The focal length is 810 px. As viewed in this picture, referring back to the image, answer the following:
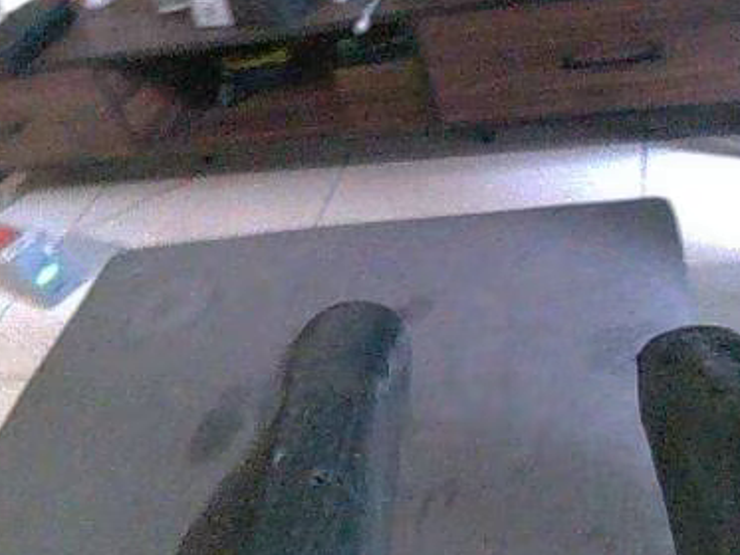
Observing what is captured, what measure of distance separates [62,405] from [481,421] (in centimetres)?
36.1

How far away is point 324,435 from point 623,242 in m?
0.60

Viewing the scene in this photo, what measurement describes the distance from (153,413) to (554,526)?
32.7cm

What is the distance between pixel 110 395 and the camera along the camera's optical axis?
2.197ft

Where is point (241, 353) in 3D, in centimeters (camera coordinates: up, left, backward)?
(-6.1, 10.1, -64.9)

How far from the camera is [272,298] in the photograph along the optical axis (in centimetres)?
69.2

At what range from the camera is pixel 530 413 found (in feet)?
1.71

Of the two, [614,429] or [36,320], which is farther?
[36,320]

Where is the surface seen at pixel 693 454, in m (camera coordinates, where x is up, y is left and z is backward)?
(-0.018, -0.033, -0.080)

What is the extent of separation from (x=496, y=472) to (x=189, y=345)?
30.1 centimetres

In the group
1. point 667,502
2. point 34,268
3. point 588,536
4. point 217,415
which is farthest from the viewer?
point 34,268

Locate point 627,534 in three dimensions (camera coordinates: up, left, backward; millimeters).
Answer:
(-147, -147, -444)

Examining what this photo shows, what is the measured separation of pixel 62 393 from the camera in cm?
69.5

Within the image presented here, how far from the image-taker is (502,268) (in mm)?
640

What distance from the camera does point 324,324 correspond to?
99 millimetres

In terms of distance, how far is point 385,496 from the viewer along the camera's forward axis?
75 millimetres

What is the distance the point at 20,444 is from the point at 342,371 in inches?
25.78

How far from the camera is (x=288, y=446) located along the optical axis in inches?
2.82

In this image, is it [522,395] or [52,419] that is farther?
[52,419]

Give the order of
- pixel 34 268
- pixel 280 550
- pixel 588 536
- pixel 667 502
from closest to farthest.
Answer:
pixel 280 550, pixel 667 502, pixel 588 536, pixel 34 268

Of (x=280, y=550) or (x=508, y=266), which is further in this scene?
(x=508, y=266)

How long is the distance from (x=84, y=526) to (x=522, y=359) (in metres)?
0.33

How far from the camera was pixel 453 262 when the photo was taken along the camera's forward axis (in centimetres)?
65.9
